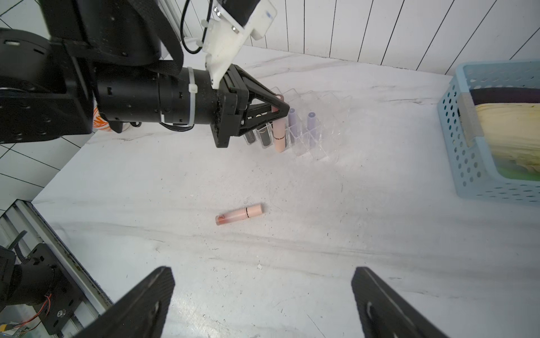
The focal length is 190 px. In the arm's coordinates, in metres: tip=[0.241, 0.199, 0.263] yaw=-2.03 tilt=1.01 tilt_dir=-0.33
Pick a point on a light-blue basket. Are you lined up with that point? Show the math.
Light-blue basket: pixel (479, 181)
Going straight down, the gripper lands at: (292, 285)
Gap right in the image: about 0.288 m
Gap up in the image: about 0.128 m
Image right, in the arm's axes = (cos(yaw), sin(yaw)) = (cos(-2.03), sin(-2.03)) = (-0.443, -0.896)
Image up, in the arm's axes = (-sin(yaw), cos(yaw)) = (0.896, -0.443)
Move = gap right * image right + gap up * image up = 0.288 * (-0.443, -0.896) + 0.128 * (0.896, -0.443) = (-0.013, -0.315) m
Target = tip + move = (0.241, 0.199) + (-0.013, -0.315) = (0.228, -0.116) m
Length of the move = sqrt((-0.013)^2 + (-0.315)^2) = 0.315 m
Lined up (within 0.02 m)? 0.315 >= 0.02, so no
